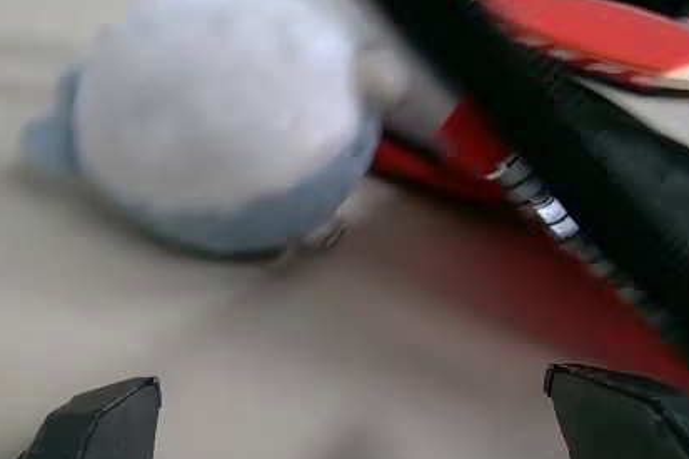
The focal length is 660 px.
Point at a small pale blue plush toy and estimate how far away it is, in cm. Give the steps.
Location: (217, 112)
Endpoints: (98, 41), (352, 192)
Size in the image = √((352 − 98)² + (192 − 41)²) = 295 px
True size ≈ 6.8 cm
Distance from the camera = focal length × true size ÷ size in the image = 660 × 6.8 ÷ 295 = 15.2 cm
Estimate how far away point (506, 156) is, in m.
0.09
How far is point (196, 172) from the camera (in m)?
0.15
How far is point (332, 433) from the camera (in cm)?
14.2
